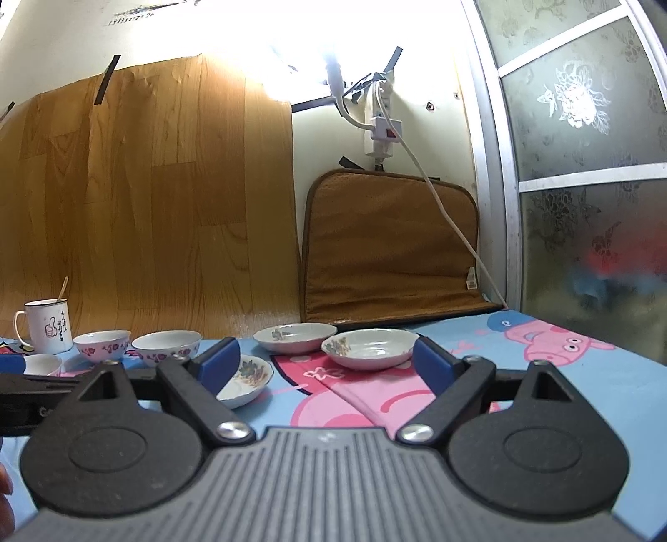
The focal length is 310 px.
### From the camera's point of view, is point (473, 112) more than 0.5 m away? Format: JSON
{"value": true}

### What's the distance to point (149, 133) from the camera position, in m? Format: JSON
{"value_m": 0.477}

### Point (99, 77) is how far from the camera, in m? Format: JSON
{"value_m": 0.434}

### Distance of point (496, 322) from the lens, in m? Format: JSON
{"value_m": 0.422}

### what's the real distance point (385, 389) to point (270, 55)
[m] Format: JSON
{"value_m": 0.608}

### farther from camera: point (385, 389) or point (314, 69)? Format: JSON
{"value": "point (314, 69)"}

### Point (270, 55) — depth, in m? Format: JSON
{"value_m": 0.508}

